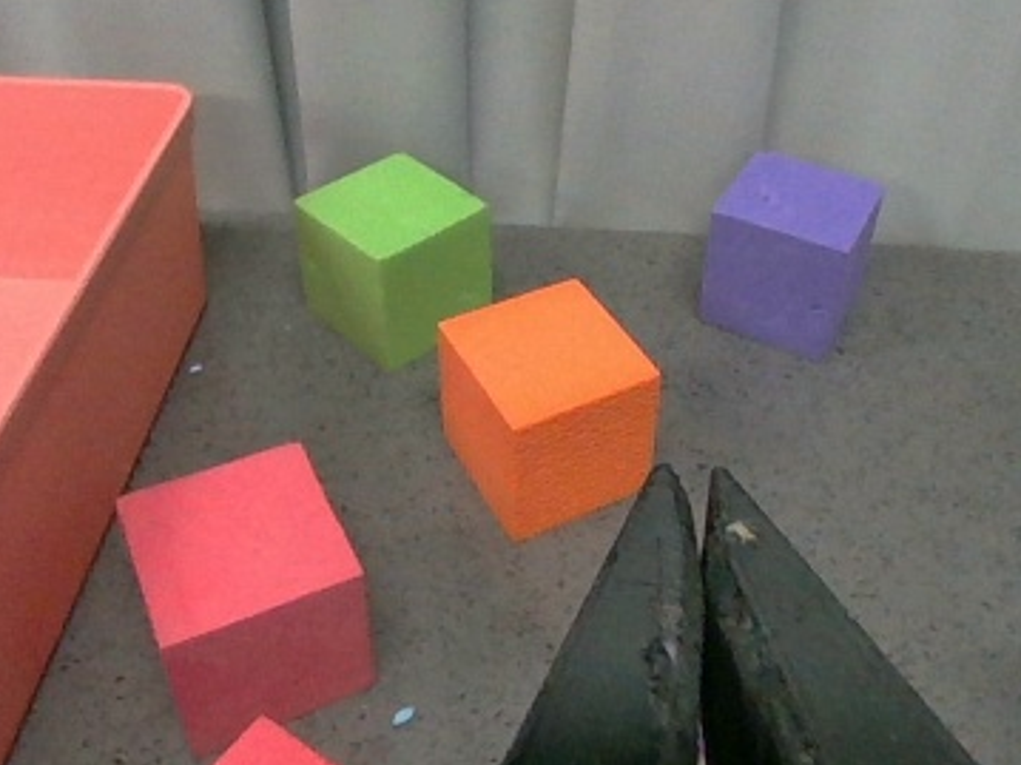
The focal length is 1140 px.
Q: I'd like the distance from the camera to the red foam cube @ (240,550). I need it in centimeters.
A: 33.0
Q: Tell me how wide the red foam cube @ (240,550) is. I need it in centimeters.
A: 5.7
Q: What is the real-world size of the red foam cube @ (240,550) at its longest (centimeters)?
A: 8.1
